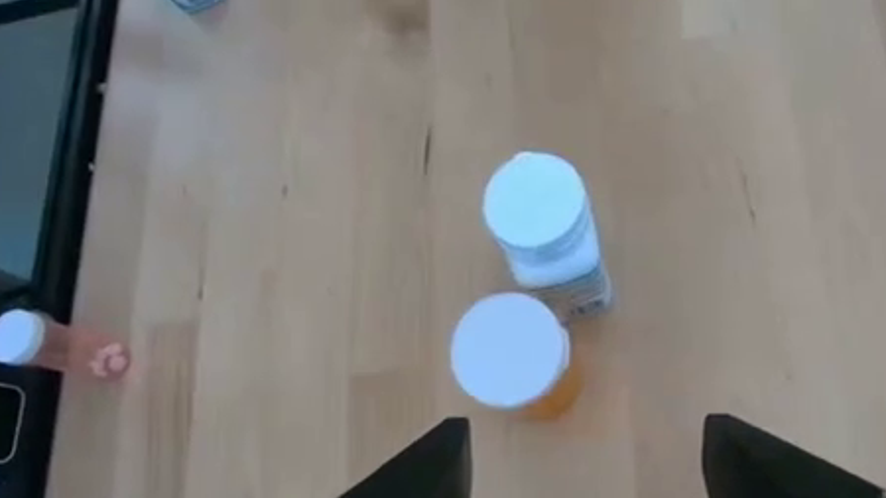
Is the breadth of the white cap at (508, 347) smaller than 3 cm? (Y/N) N
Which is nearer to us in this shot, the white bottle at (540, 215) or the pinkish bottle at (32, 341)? the white bottle
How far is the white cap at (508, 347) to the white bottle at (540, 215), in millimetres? ~51 mm
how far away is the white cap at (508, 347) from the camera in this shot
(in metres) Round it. ~0.25 m
